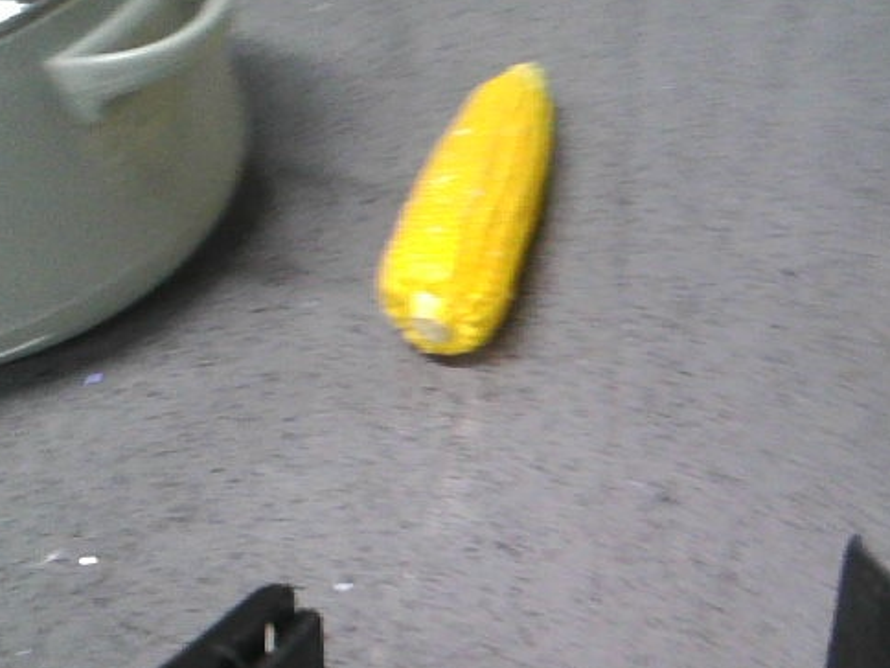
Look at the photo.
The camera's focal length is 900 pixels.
[request] what sideways direction should the pot at (107,107) move in to be centred in the image horizontally?
[reply] right
[request] Getting the yellow corn to the pot at (107,107) means moving it which way on screen, right or left?
[reply] left
[request] Answer down or up: on screen, which way is the yellow corn from the pot at (107,107)?
[reply] down
